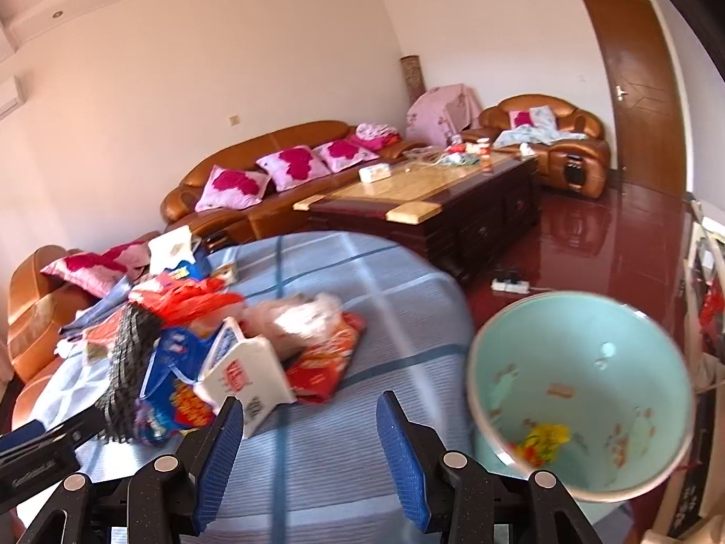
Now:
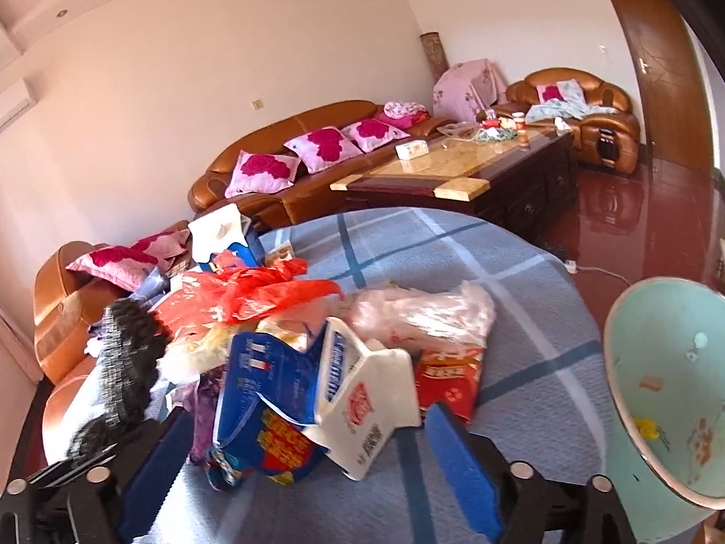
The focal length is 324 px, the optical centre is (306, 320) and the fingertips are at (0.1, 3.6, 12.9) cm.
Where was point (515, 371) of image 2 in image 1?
[374, 365]
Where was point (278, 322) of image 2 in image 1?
[202, 323]
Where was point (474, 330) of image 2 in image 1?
[321, 329]
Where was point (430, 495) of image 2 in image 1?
[291, 450]
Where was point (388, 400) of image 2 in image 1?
[262, 378]
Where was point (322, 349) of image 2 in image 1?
[215, 339]
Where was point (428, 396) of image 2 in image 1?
[300, 380]
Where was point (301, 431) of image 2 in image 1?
[192, 389]
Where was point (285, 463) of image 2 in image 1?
[191, 420]
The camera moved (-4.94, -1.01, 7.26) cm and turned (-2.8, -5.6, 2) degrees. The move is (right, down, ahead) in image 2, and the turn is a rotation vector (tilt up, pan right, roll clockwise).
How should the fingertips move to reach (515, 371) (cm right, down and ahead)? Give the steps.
Match in image 1: (374, 365)
Lens distortion: too large to triangulate
Depth ~ 16.4 cm
Right of the camera ~ 12.6 cm
Down from the camera ~ 3.1 cm
Offset = (right, down, depth) - fingertips = (12.6, 3.1, 16.4) - (0.1, 3.6, 12.9) = (12.5, -0.5, 3.5) cm
Between the fingers? no
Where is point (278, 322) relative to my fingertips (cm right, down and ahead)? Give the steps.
Match in image 1: (202, 323)
Lens distortion: too large to triangulate
Depth ~ 18.6 cm
Right of the camera = (x - centre x) * depth / focal length = (278 - 306) * 18.6 / 324 = -1.6 cm
Down from the camera = (y - centre y) * depth / focal length = (322 - 320) * 18.6 / 324 = 0.1 cm
Offset = (right, down, depth) - fingertips = (-1.6, 0.1, 18.6) - (0.1, 3.6, 12.9) = (-1.7, -3.5, 5.7) cm
Between the fingers? no
